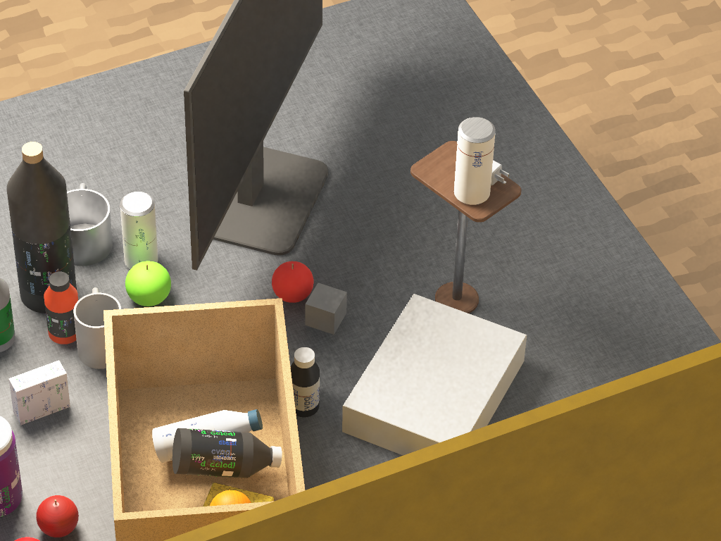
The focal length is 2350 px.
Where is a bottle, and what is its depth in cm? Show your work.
Location: (39, 225)
Opposite edges: (12, 230), (69, 223)
Size in pixels = √((69 − 12)² + (230 − 223)²) = 57 px
Actual size ≈ 8.6 cm
Depth = focal length × actual size ÷ size in pixels = 2350 × 8.6 ÷ 57 = 354.6 cm
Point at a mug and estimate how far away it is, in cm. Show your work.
Location: (89, 225)
Opposite edges: (87, 189), (94, 263)
Size in pixels = √((94 − 87)² + (263 − 189)²) = 74 px
Actual size ≈ 11.9 cm
Depth = focal length × actual size ÷ size in pixels = 2350 × 11.9 ÷ 74 = 377.9 cm
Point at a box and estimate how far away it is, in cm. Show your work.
Location: (39, 392)
Opposite edges: (12, 402), (67, 382)
Size in pixels = √((67 − 12)² + (402 − 382)²) = 59 px
Actual size ≈ 8.5 cm
Depth = focal length × actual size ÷ size in pixels = 2350 × 8.5 ÷ 59 = 338.6 cm
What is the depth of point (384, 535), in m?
2.876
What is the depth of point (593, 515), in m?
3.059
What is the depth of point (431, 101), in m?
3.975
